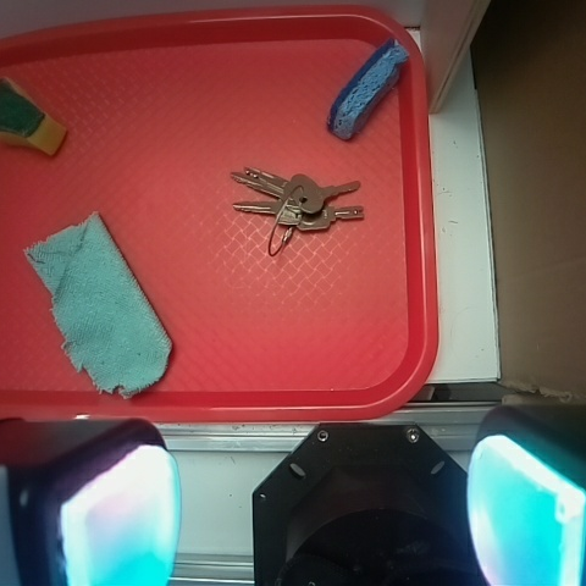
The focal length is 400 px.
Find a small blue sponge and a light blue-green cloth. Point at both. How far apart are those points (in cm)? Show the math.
Small blue sponge: pixel (368, 88), depth ≈ 27.7 cm
Light blue-green cloth: pixel (100, 304), depth ≈ 28.0 cm
Difference in the image plane ≈ 24.2 cm
Depth difference = 28.0 − 27.7 = 0.3 cm
Distance = √(difference in the image plane² + depth difference²) = √(24.2² + 0.3²) = 24.2 cm
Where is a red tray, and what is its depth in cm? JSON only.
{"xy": [421, 281], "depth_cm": 27.8}
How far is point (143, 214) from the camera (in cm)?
29.5
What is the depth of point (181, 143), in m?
0.298
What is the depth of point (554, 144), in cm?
20.5
